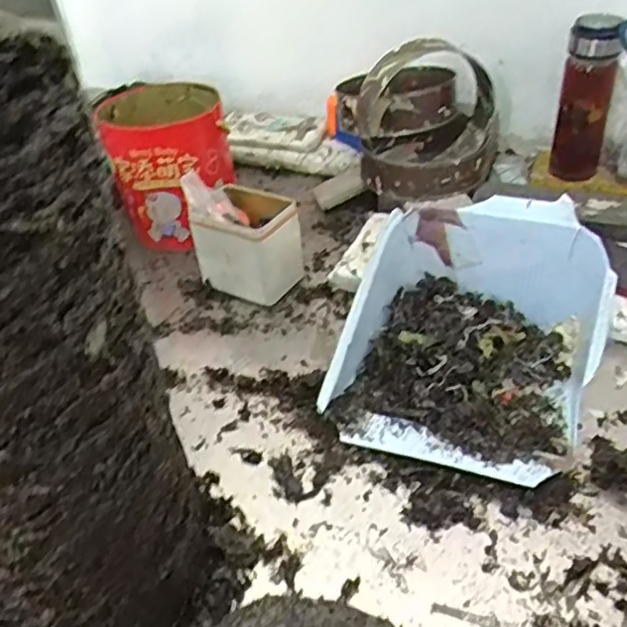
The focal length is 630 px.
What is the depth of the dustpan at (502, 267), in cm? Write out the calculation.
Endpoints: (565, 194), (479, 474)
Real size ≈ 28.9 cm
Apparent size = √((565 - 479)² + (474 - 194)²) = 293 px
Depth = focal length · real size / apparent size = 630 · 28.9 / 293 = 62.1 cm
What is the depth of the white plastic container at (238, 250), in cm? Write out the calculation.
Endpoints: (246, 186), (246, 301)
Real size ≈ 14.5 cm
Apparent size = 301 - 186 = 115 px
Depth = focal length · real size / apparent size = 630 · 14.5 / 115 = 79.4 cm
